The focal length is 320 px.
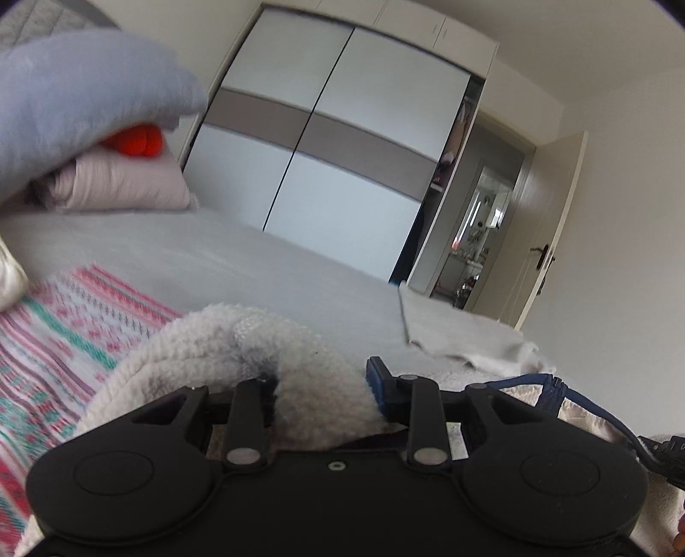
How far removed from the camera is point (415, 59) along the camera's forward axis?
1627 millimetres

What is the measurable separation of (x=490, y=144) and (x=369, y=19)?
2207 millimetres

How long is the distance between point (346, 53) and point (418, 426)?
2.21 meters

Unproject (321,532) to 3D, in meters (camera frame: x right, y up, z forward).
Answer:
(-0.002, -0.040, 0.041)

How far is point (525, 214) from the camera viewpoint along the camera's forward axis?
207.9cm

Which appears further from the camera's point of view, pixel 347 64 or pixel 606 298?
pixel 347 64

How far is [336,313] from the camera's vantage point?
24.09 inches

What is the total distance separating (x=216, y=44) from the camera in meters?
1.46

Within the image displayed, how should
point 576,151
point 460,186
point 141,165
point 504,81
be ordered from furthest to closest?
1. point 460,186
2. point 504,81
3. point 576,151
4. point 141,165

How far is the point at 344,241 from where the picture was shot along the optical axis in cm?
190.3

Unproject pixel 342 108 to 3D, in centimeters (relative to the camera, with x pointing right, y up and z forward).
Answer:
(4.5, 111.2, 172.8)

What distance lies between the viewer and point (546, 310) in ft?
5.45

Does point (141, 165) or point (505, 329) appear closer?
point (141, 165)

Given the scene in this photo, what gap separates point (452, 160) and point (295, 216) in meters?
1.06

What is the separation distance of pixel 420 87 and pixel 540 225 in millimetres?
1228

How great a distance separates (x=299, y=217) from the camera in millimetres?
1884

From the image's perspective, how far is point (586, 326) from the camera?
1.30 m

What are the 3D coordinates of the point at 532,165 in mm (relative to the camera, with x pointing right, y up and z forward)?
(1679, 1049, 2165)

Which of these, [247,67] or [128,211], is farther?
[247,67]

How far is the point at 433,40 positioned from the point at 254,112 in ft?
4.33

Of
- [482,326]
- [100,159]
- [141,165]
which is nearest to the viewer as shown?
[100,159]

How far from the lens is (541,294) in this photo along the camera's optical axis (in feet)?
5.74

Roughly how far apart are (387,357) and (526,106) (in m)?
2.70
